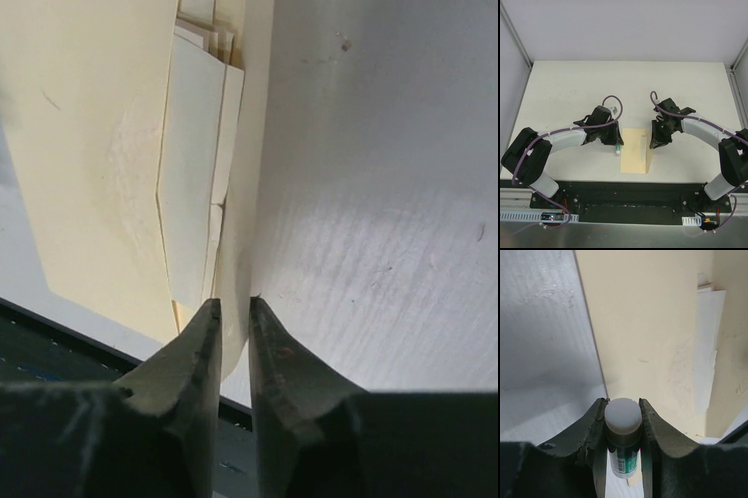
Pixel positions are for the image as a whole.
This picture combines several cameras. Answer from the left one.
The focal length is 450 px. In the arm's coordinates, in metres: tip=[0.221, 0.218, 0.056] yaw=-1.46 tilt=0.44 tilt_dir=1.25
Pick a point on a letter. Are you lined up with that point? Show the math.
Letter: at (192, 157)
Going straight down, the gripper lands at: (277, 234)
Error right in the picture ≈ -0.029 m
Error up in the picture ≈ 0.033 m
Picture right, in the arm's axes = (cos(yaw), sin(yaw)) = (cos(-1.46), sin(-1.46)) = (0.111, -0.994)
Picture up, in the arm's axes = (-sin(yaw), cos(yaw)) = (0.994, 0.111)
Move = error right × picture right + error up × picture up = -0.029 × (0.111, -0.994) + 0.033 × (0.994, 0.111) = (0.030, 0.032) m
New position = tip + move = (0.221, 0.218) + (0.030, 0.032) = (0.251, 0.250) m
Length of the move = √(0.030² + 0.032²) = 0.044 m
Lined up (within 0.02 m)? 0.044 ≥ 0.02, so no
